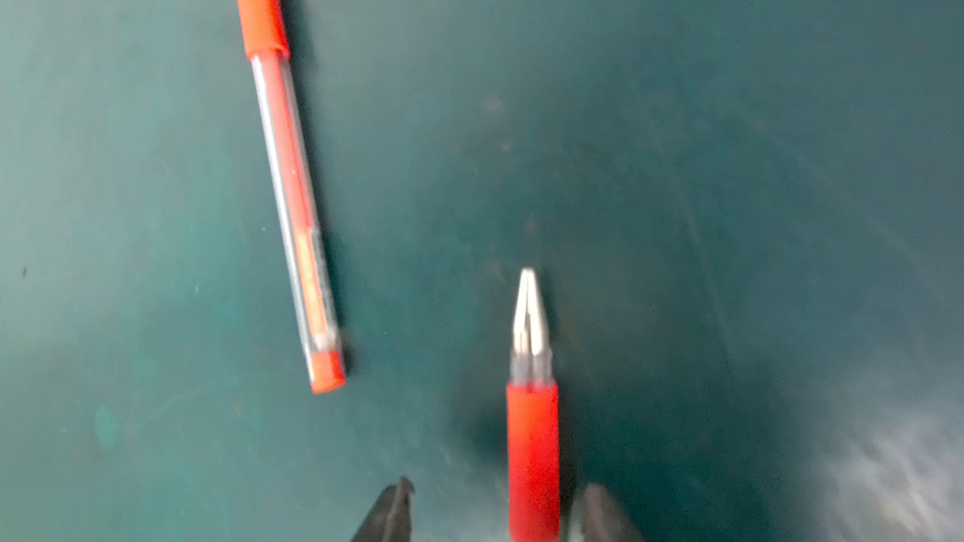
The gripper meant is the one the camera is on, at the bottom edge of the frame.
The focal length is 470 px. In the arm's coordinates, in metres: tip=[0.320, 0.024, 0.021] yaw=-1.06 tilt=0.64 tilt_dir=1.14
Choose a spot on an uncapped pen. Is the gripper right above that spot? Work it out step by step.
Uncapped pen: at (534, 463)
Where the gripper would land: (502, 501)
Error right in the picture ~ 0.008 m
Error up in the picture ~ 0.009 m
Picture right, in the arm's axes = (cos(yaw), sin(yaw)) = (cos(-1.06), sin(-1.06)) = (0.489, -0.872)
Picture up, in the arm's axes = (-sin(yaw), cos(yaw)) = (0.872, 0.489)
Move = error right * picture right + error up * picture up = 0.008 * (0.489, -0.872) + 0.009 * (0.872, 0.489) = (0.012, -0.003) m
New position = tip + move = (0.320, 0.024) + (0.012, -0.003) = (0.332, 0.021) m
Length of the move = sqrt(0.012**2 + (-0.003)**2) = 0.012 m
Lined up (within 0.02 m)? 0.012 < 0.02, so yes
